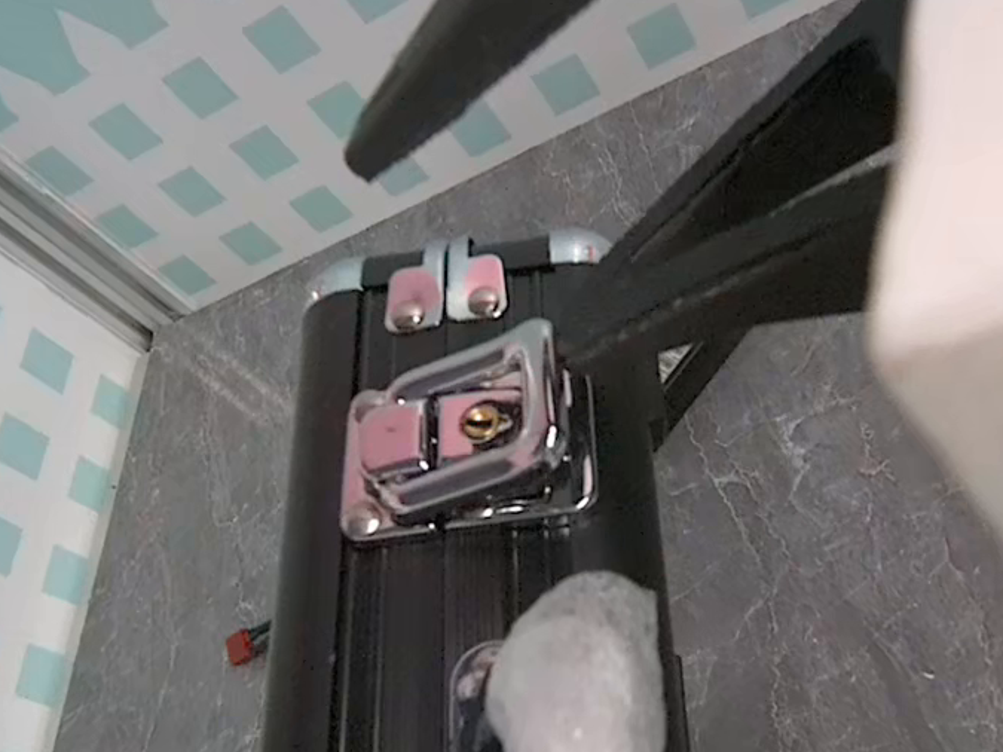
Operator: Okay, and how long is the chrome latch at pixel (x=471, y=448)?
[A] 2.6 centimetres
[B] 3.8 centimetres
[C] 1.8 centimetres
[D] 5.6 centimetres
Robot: B
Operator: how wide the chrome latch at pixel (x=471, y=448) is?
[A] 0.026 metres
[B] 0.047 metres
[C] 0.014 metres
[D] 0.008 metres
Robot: A
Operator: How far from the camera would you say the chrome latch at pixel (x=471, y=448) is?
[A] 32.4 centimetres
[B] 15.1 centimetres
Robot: B
